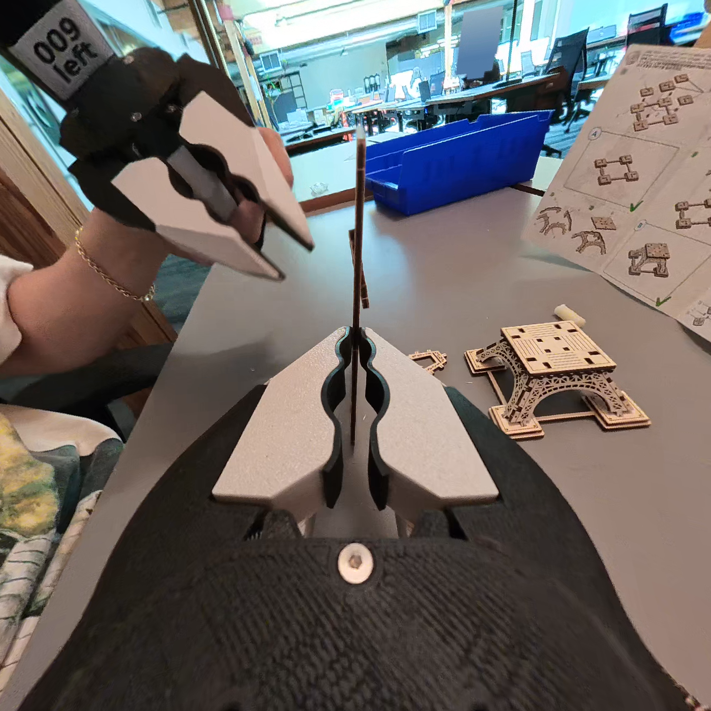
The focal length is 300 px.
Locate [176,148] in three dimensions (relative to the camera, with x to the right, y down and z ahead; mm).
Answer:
(-100, -116, 168)

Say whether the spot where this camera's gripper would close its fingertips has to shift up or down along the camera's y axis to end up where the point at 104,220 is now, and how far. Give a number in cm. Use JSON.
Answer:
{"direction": "up", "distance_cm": 9.3}

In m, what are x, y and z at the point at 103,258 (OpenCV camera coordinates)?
(-0.215, -0.083, 0.255)

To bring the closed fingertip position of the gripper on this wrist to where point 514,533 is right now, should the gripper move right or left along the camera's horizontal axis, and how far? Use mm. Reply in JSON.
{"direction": "right", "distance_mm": 31}

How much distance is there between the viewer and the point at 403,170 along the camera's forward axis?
0.490m

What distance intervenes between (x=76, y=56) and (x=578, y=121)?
19.585 ft

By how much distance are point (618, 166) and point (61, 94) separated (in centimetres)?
41.4

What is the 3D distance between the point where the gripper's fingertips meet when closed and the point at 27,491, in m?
0.270

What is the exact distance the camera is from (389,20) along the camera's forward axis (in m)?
4.902

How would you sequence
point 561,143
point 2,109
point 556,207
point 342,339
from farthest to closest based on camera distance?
1. point 561,143
2. point 2,109
3. point 556,207
4. point 342,339

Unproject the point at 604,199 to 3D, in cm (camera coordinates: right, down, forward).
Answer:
(23.8, -14.9, 28.5)

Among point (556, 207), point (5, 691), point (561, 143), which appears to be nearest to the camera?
point (5, 691)

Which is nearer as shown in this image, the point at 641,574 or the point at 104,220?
the point at 641,574

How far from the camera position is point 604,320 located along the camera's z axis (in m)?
0.249

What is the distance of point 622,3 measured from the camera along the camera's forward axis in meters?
3.867

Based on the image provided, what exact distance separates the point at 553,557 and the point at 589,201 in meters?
0.361

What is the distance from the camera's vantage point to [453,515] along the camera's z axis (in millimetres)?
60

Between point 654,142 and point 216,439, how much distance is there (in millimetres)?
395

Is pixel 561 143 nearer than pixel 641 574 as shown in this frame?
No

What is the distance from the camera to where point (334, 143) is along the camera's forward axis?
2.637 meters

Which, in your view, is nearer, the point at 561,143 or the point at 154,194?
the point at 154,194

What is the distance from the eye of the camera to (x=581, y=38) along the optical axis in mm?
2751

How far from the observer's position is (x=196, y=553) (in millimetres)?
54

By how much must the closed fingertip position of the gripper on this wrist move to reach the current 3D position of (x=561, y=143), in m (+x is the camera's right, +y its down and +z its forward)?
(2.441, -2.506, 3.387)

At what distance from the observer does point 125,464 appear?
0.754 feet

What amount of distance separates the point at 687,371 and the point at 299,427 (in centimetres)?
26.4

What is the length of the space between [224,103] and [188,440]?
0.222m
